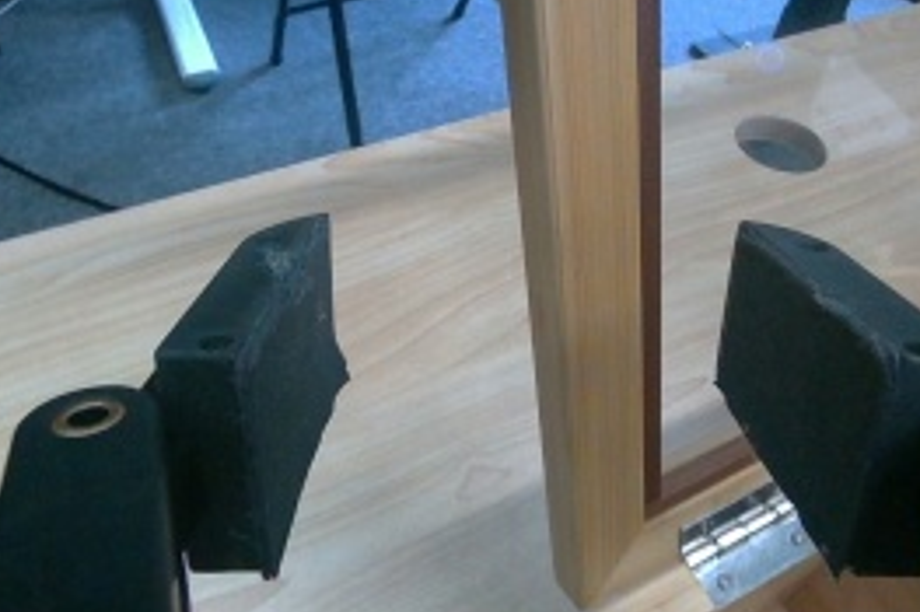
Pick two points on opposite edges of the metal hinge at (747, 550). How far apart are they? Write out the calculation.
Physical size ≈ 1.9 cm
Edge pixels: (725, 509), (765, 583)
Size in pixels = √((765 - 725)² + (583 - 509)²) = 84 px
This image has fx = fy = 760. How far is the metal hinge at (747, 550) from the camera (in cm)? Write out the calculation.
Distance = focal length × physical size / size in pixels = 760 × 1.9 / 84 = 17.2 cm
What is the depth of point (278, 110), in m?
1.36
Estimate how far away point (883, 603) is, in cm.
19.7
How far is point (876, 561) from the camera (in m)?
0.08
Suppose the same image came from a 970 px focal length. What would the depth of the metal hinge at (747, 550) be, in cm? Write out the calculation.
Distance = focal length × physical size / size in pixels = 970 × 1.9 / 84 = 21.9 cm
